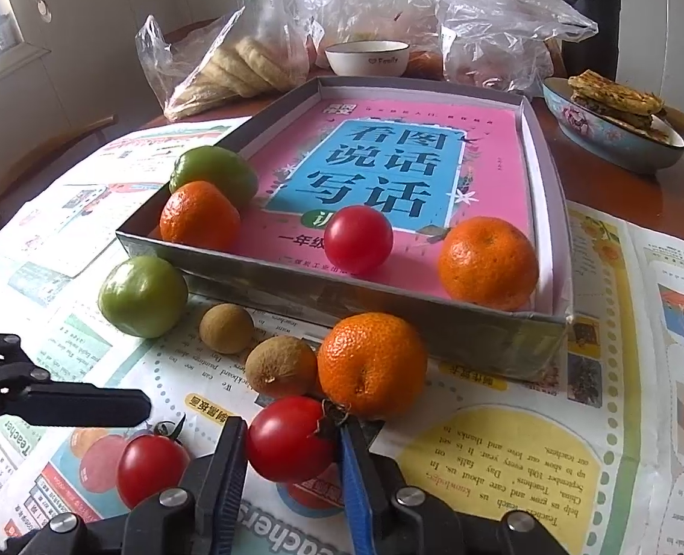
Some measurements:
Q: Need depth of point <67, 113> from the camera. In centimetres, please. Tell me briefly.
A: The distance from the camera to point <67, 113> is 81.6 cm.
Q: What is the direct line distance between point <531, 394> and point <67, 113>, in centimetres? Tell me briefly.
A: A straight line from point <531, 394> to point <67, 113> would be 125.6 cm long.
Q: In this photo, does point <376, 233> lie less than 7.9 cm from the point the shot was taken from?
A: no
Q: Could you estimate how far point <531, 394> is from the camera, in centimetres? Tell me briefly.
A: The range from the camera to point <531, 394> is 13.6 cm.
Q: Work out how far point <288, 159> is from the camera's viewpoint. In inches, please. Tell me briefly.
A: The camera sees point <288, 159> at a depth of 11.1 in.
